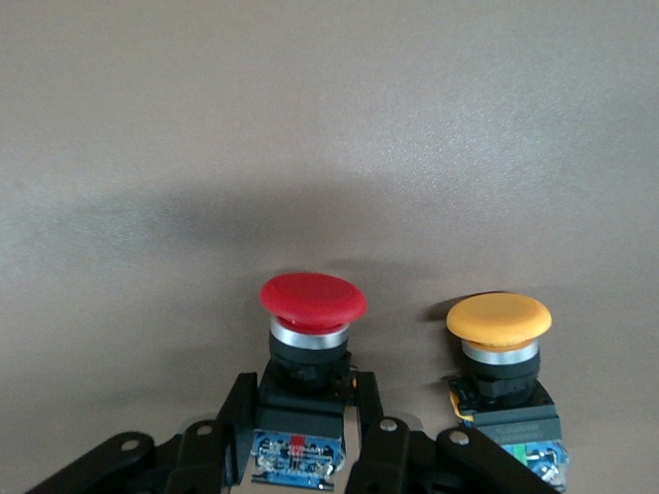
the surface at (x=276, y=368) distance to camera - 14.6 cm
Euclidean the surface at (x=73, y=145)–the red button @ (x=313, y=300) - 13.3 cm
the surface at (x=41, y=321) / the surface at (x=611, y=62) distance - 27.7 cm
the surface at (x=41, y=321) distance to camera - 19.3 cm
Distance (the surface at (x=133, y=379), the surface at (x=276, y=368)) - 9.3 cm
